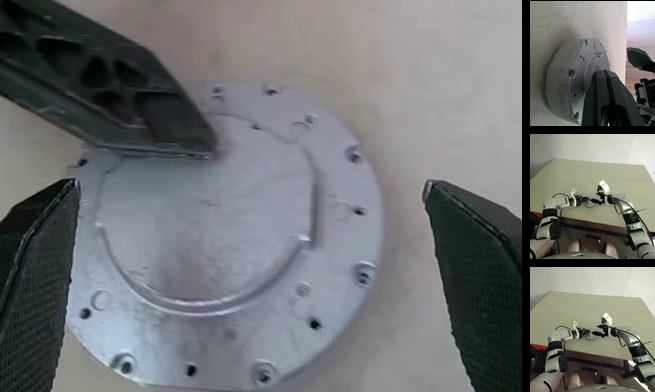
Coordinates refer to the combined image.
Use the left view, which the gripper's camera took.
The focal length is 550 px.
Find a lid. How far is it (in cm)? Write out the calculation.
Position in the image: (233, 245)
Opposite edges: (221, 389), (233, 81)
Size in the image = √((233 - 221)² + (389 - 81)²) = 308 px
Physical size ≈ 8.1 cm
Distance from the camera = focal length × physical size / size in the image = 550 × 8.1 / 308 = 14.5 cm
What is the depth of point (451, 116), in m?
0.17
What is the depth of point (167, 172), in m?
0.15
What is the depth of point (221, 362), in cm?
12.8
